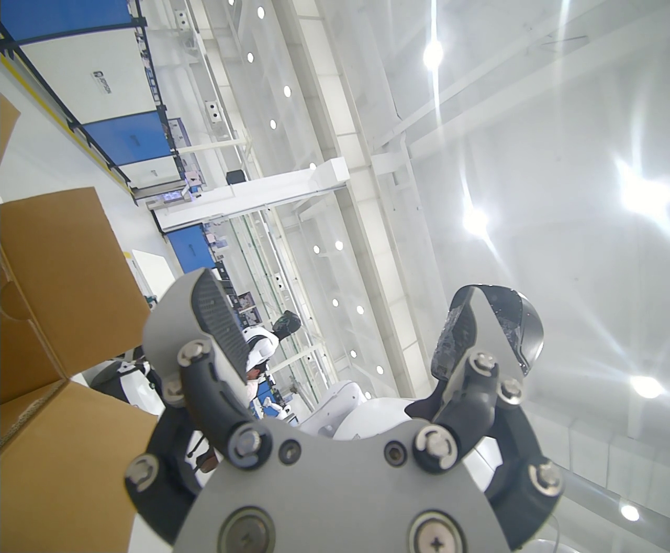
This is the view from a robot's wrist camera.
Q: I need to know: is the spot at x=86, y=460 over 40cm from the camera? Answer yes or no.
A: no
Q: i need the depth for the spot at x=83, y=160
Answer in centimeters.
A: Somewhere near 291.5cm.
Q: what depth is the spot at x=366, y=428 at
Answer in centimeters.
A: I'd say 42.7cm.
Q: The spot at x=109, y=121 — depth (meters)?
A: 2.839m or so.
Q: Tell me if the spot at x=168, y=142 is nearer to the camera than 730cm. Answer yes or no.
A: yes
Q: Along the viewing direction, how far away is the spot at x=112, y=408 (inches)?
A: It's roughly 12.0in from the lens.
